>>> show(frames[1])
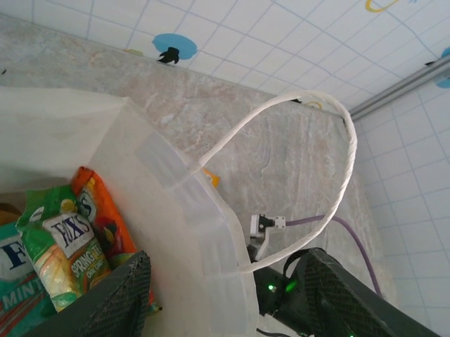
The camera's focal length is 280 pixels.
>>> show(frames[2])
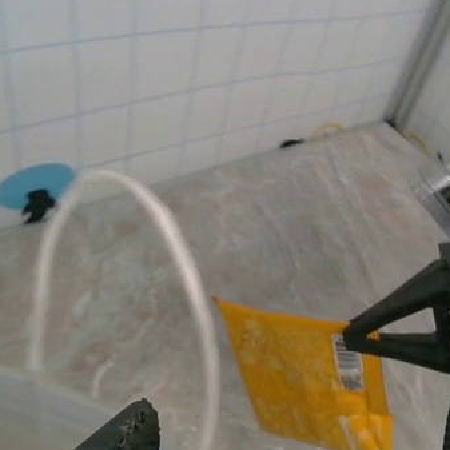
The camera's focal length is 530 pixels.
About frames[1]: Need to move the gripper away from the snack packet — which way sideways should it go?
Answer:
Right
